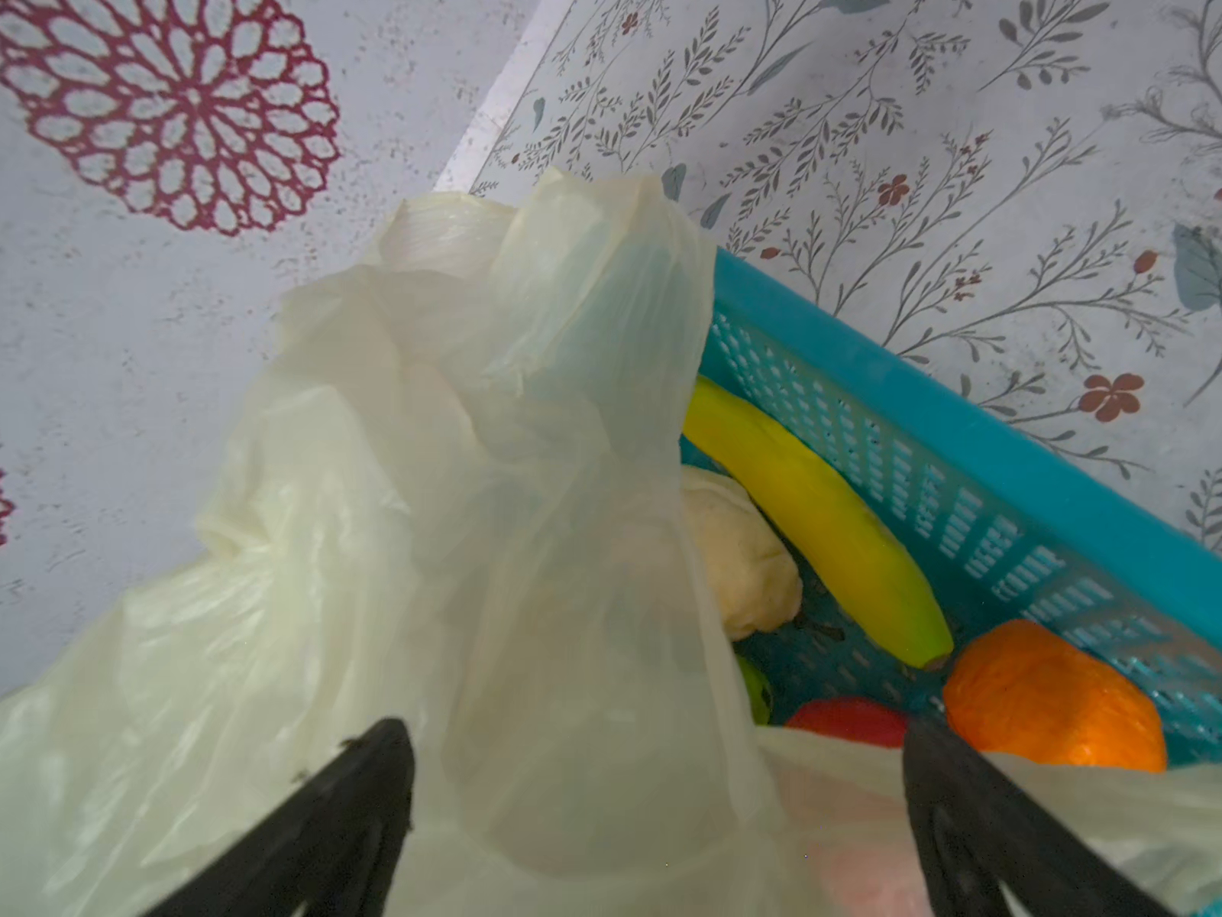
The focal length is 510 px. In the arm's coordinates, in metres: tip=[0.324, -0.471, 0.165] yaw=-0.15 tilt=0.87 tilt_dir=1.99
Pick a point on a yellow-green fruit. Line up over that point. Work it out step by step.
Yellow-green fruit: at (864, 565)
Spot straight below the gripper: (855, 657)
Error right in the image ≈ 0.012 m
Error up in the image ≈ 0.035 m
Image right, in the arm's axes = (cos(yaw), sin(yaw)) = (cos(-0.15), sin(-0.15)) = (0.989, -0.149)
Image up, in the arm's axes = (-sin(yaw), cos(yaw)) = (0.149, 0.989)
Move = error right × image right + error up × image up = 0.012 × (0.989, -0.149) + 0.035 × (0.149, 0.989) = (0.017, 0.033) m
Goal = tip + move = (0.324, -0.471) + (0.017, 0.033) = (0.341, -0.438) m
Distance to move = √(0.017² + 0.033²) = 0.037 m
Already lined up (within 0.02 m)? 0.037 ≥ 0.02, so no
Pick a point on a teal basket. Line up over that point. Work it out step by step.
Teal basket: at (1026, 542)
Spot straight below the gripper: (855, 657)
Error right in the image ≈ 0.062 m
Error up in the image ≈ 0.038 m
Image right, in the arm's axes = (cos(yaw), sin(yaw)) = (cos(-0.15), sin(-0.15)) = (0.989, -0.149)
Image up, in the arm's axes = (-sin(yaw), cos(yaw)) = (0.149, 0.989)
Move = error right × image right + error up × image up = 0.062 × (0.989, -0.149) + 0.038 × (0.149, 0.989) = (0.067, 0.028) m
Goal = tip + move = (0.324, -0.471) + (0.067, 0.028) = (0.391, -0.443) m
Distance to move = √(0.067² + 0.028²) = 0.073 m
Already lined up (within 0.02 m)? 0.073 ≥ 0.02, so no
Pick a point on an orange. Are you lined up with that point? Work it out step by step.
Orange: at (1037, 701)
Spot straight below the gripper: (855, 657)
Error right in the image ≈ 0.060 m
Error up in the image ≈ -0.004 m
Image right, in the arm's axes = (cos(yaw), sin(yaw)) = (cos(-0.15), sin(-0.15)) = (0.989, -0.149)
Image up, in the arm's axes = (-sin(yaw), cos(yaw)) = (0.149, 0.989)
Move = error right × image right + error up × image up = 0.060 × (0.989, -0.149) + (-0.004) × (0.149, 0.989) = (0.059, -0.013) m
Goal = tip + move = (0.324, -0.471) + (0.059, -0.013) = (0.383, -0.484) m
Distance to move = √(0.059² + (-0.013)²) = 0.060 m
Lined up (within 0.02 m)? 0.060 ≥ 0.02, so no
